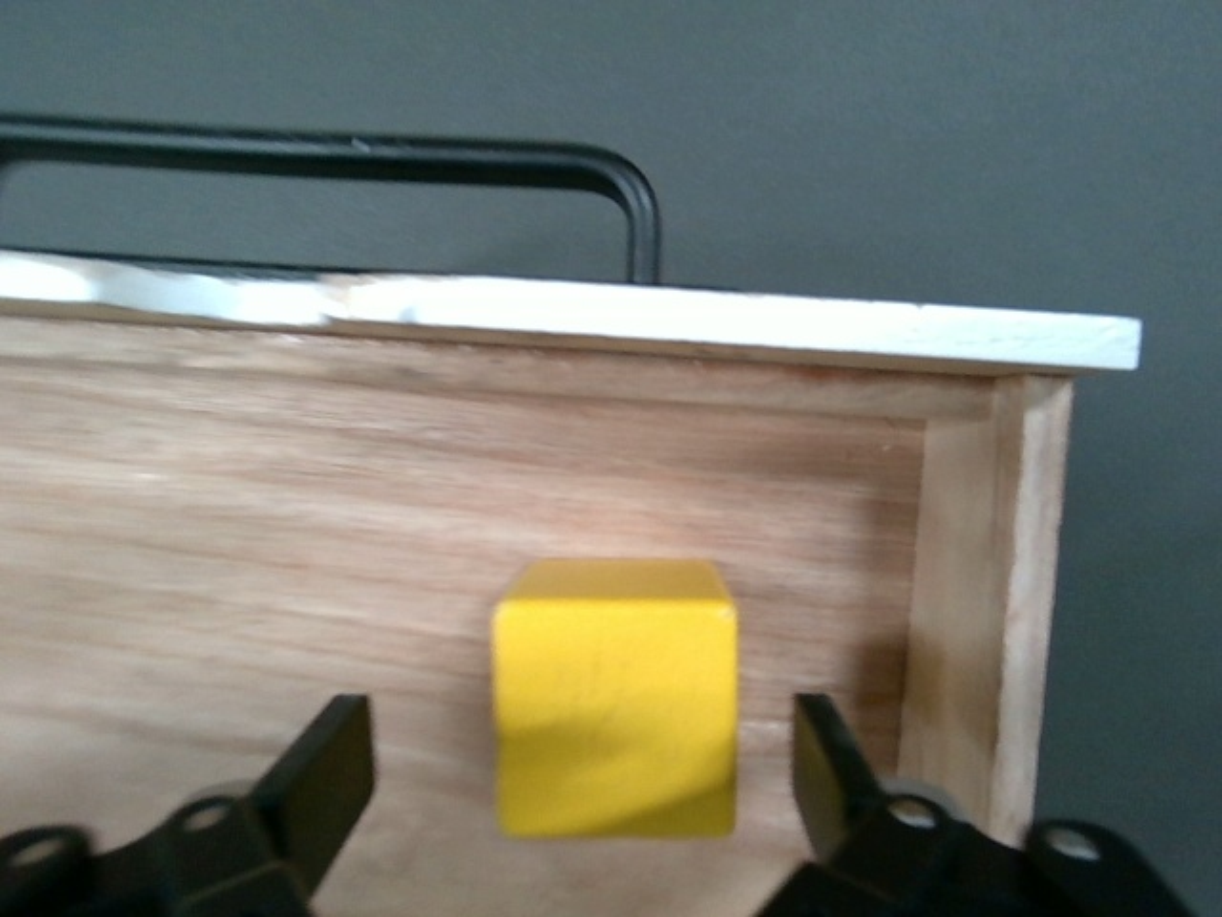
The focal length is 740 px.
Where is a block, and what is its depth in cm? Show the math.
Pixel: (615, 698)
Endpoints: (493, 699), (737, 699)
Apparent span = 737 − 493 = 244 px
Actual span ≈ 4.8 cm
Depth = focal length × actual span / apparent span = 740 × 4.8 / 244 = 14.6 cm
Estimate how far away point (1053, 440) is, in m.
0.141
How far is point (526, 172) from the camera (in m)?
0.158
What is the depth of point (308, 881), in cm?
12.2
